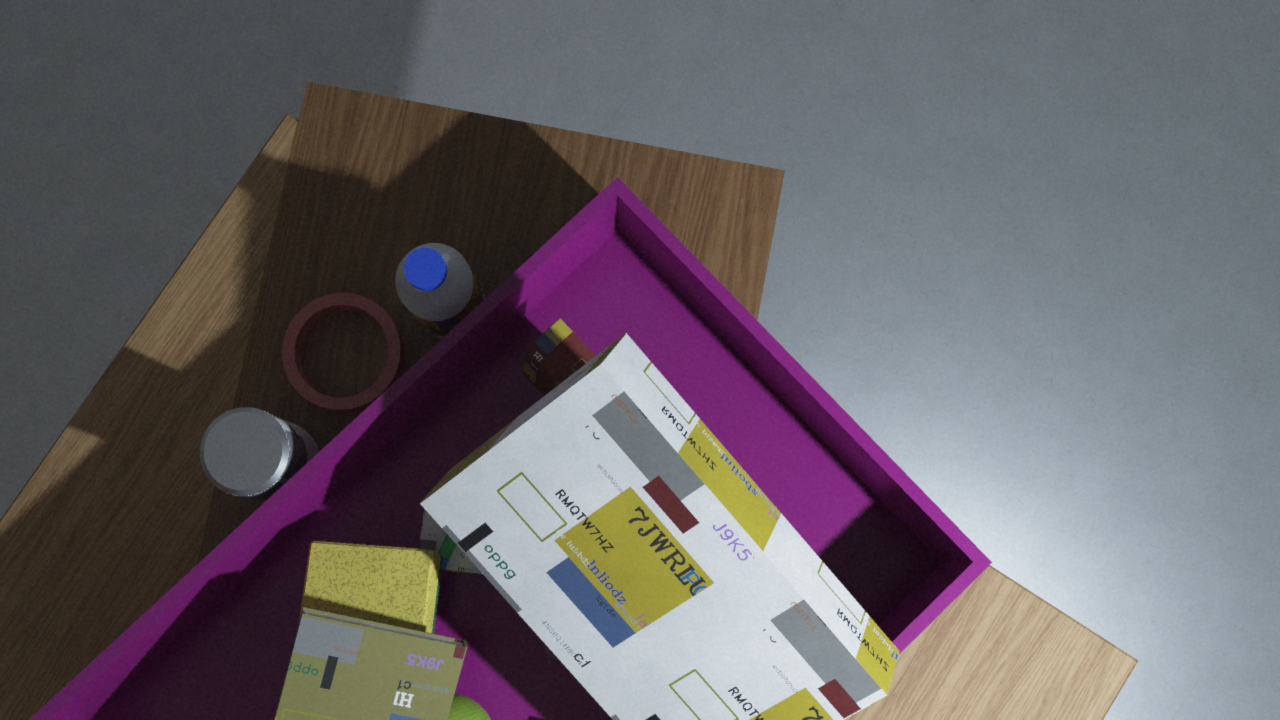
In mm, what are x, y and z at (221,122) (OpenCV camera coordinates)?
(-540, -306, 1980)

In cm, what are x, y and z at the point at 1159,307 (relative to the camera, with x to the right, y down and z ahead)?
(65.9, -6.7, 194.8)

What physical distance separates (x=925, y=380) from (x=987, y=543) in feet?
0.71

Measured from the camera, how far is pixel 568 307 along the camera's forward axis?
126.9 centimetres

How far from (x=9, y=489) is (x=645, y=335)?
103.9cm

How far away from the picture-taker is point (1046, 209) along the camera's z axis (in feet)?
6.45

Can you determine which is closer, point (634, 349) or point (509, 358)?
point (634, 349)

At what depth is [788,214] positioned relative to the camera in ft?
6.44

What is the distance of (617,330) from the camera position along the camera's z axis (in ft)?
4.16

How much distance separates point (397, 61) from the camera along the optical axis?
1.99 meters

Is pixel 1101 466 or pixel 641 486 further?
pixel 1101 466

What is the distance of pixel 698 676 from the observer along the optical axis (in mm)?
1083

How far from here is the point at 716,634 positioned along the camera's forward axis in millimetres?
1064

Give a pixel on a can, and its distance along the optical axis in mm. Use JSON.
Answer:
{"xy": [254, 452], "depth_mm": 1133}

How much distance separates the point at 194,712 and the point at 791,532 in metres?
0.51

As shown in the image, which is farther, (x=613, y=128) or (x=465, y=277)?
(x=613, y=128)

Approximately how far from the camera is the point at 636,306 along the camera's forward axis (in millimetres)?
1269

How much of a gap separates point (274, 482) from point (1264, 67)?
1.46 metres
